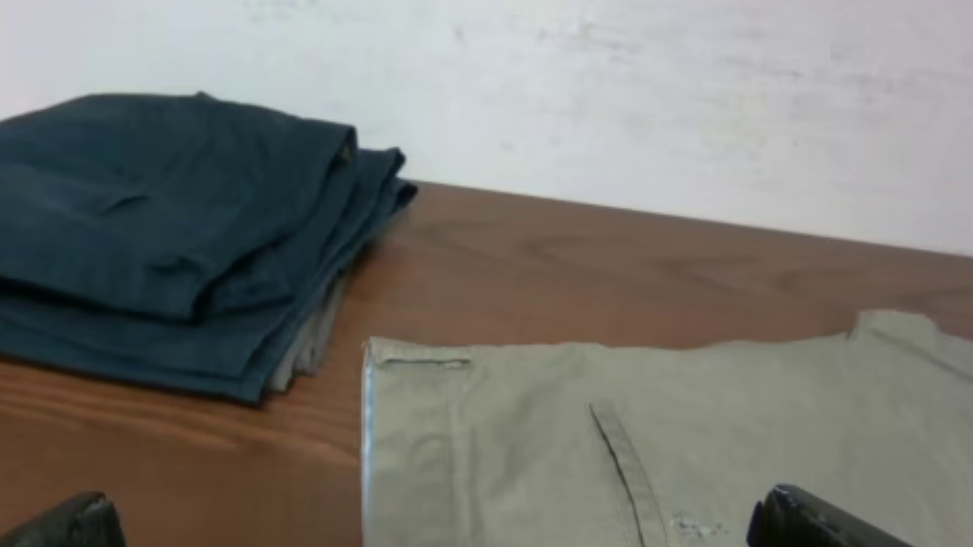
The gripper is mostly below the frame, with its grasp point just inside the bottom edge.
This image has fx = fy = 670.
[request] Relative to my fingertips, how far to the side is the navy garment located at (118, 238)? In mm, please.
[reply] It comes to 171 mm left.
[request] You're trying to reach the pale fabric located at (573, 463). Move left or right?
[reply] Easy: right.
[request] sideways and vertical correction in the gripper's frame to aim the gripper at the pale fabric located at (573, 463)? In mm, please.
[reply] Move 63 mm right and 138 mm down.
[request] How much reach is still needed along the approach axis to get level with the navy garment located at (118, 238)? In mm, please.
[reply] Still 261 mm.
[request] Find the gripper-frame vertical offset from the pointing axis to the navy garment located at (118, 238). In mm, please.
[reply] It's 61 mm down.
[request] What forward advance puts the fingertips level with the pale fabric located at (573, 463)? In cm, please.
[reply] 17 cm or so.
